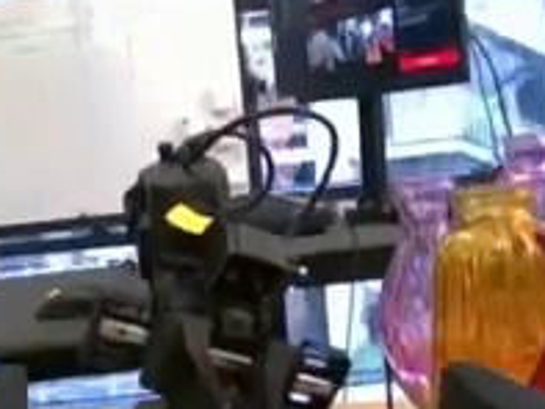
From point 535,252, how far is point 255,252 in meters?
0.262

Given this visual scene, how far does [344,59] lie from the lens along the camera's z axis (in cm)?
148.9

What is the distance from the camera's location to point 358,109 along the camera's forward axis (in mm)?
1510

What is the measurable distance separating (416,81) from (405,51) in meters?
0.055

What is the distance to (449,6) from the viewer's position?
1.263m

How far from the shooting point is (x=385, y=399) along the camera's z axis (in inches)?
36.45

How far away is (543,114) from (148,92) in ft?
5.042

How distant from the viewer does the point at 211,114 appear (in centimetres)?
349.1

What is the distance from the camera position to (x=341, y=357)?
2.060 ft

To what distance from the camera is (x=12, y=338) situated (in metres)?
1.126

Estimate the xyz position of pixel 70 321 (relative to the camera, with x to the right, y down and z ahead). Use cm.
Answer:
(-27.4, 15.9, 118.9)

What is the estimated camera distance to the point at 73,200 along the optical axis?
343.6cm

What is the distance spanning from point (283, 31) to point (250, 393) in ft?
3.818

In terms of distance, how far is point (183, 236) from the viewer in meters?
0.618

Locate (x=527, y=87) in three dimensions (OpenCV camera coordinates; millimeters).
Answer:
(964, -450, 3667)

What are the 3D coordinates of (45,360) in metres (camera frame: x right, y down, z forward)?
(-0.287, 0.197, 1.103)
